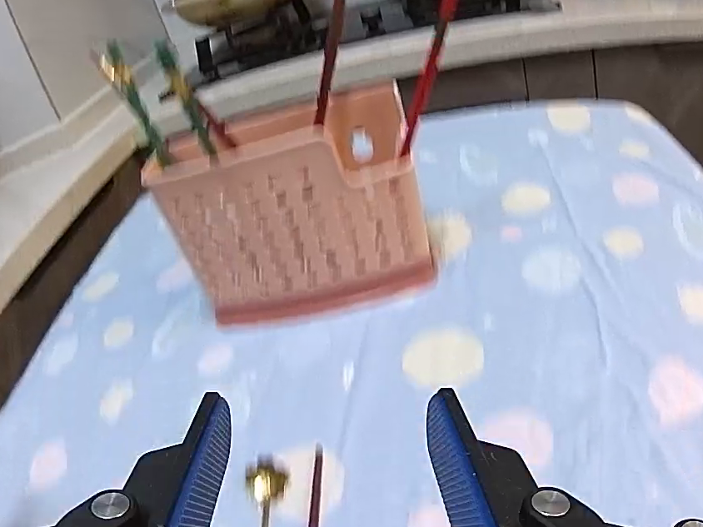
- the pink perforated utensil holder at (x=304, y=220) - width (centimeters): 18
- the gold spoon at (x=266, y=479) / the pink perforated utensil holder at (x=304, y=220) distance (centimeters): 17
